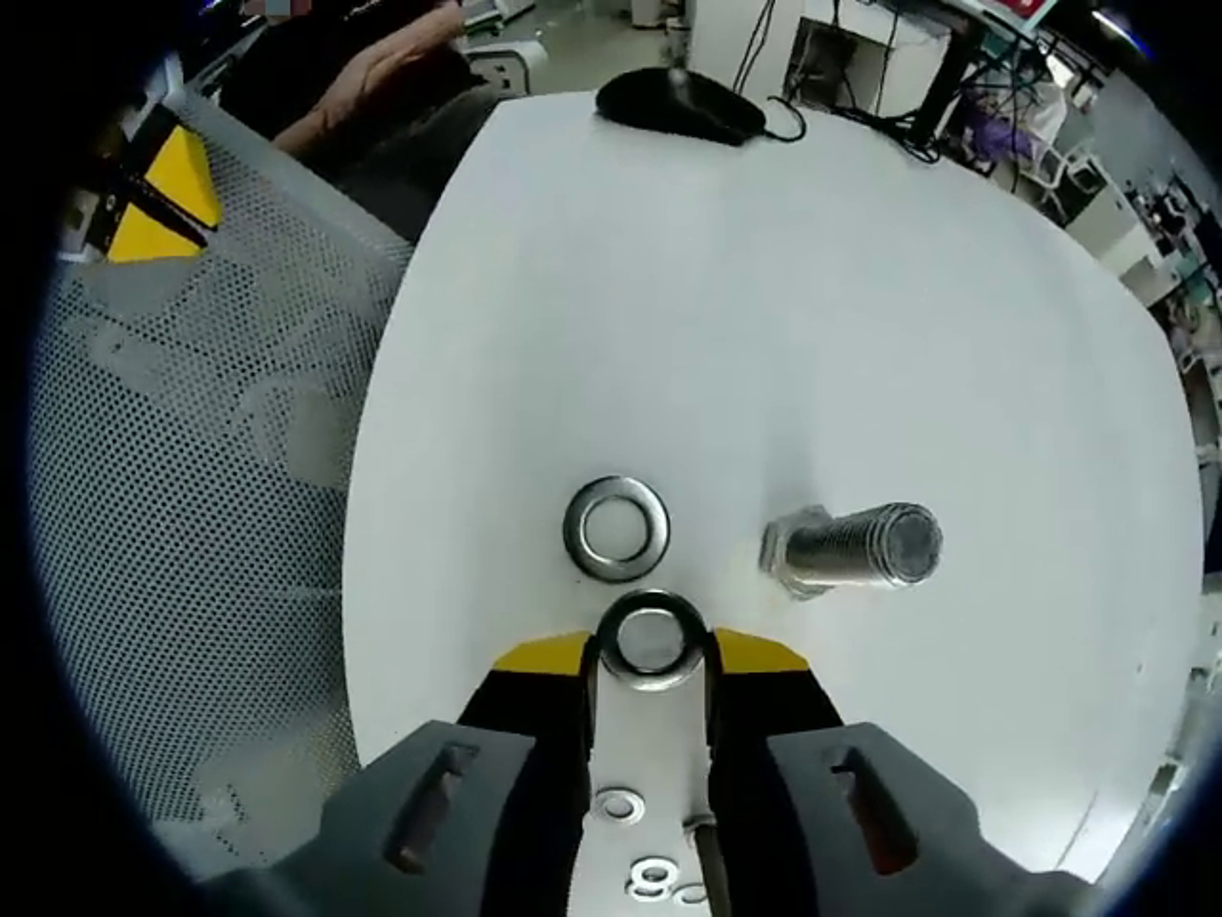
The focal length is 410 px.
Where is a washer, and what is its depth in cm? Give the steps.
Location: (608, 488)
Edge pixels: (564, 529), (669, 529)
Apparent size = 669 - 564 = 105 px
Real size ≈ 3.6 cm
Distance = focal length × real size / apparent size = 410 × 3.6 / 105 = 14.1 cm
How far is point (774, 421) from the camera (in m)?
0.146
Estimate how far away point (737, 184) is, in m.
0.179
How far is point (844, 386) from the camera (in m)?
0.149
